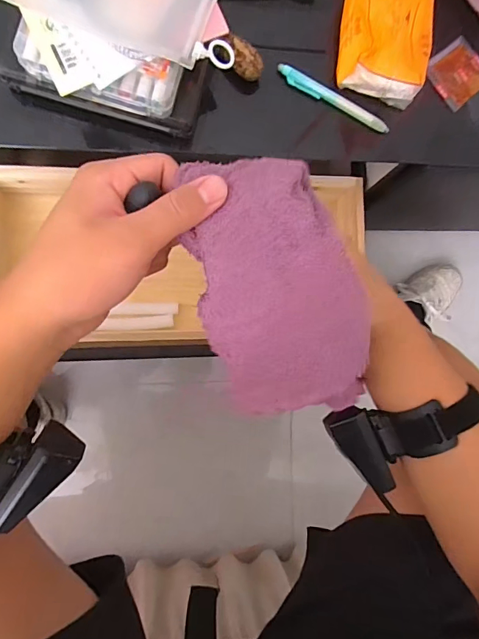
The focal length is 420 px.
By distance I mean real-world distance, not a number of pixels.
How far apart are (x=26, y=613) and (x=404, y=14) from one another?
650mm

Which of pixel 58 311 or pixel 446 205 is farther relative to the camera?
pixel 446 205

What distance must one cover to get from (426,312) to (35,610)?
0.694m

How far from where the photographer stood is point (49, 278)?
210 millimetres

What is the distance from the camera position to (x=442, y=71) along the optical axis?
19.07 inches

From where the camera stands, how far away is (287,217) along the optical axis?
0.221 m

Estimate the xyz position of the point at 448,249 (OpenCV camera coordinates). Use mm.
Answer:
(442, -148, 878)

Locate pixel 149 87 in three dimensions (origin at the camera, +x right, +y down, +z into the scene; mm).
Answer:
(-85, -219, 395)

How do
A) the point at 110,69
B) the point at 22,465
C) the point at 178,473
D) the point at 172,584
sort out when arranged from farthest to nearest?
the point at 178,473 > the point at 172,584 > the point at 110,69 > the point at 22,465

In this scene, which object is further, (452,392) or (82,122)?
(82,122)

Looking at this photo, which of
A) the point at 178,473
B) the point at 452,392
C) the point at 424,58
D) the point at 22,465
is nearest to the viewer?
the point at 22,465

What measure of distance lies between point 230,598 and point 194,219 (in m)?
0.663

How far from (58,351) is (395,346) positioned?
0.220 meters

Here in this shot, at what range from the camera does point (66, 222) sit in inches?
8.38

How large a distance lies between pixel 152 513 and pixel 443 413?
0.659 m

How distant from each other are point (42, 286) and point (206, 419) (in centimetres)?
68.7

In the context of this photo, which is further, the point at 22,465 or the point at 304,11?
the point at 304,11

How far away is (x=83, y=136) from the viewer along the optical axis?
50.1 centimetres

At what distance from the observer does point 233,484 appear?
841 millimetres

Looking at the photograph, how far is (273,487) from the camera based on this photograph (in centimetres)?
84.2

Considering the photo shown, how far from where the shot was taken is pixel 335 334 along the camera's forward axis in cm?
23.2

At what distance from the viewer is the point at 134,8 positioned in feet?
1.210

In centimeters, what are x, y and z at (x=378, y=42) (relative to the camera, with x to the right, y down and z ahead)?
(14.6, -29.2, 43.6)
